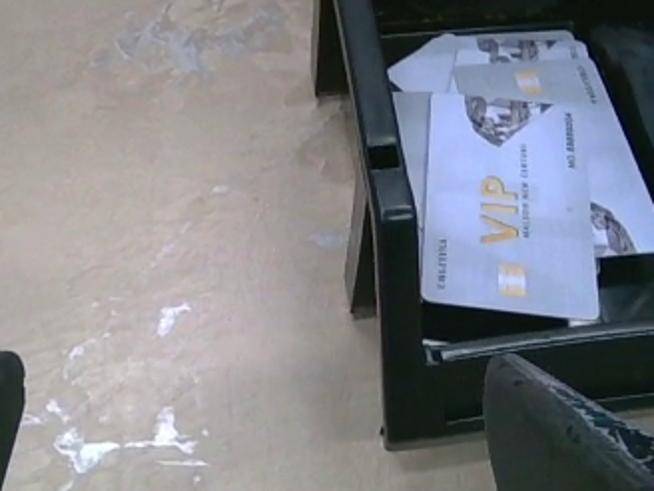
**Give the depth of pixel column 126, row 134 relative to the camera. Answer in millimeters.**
It's 286 mm away.

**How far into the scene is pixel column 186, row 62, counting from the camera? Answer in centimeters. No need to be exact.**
The camera is 30 cm from pixel column 186, row 62.

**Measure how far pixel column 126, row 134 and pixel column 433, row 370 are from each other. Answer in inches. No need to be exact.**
Estimated: 6 in.

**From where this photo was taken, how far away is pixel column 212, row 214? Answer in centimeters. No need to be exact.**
27 cm from the camera.

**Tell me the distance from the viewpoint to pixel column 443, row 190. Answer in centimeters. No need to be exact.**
The depth is 26 cm.

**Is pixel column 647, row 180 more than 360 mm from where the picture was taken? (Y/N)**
N

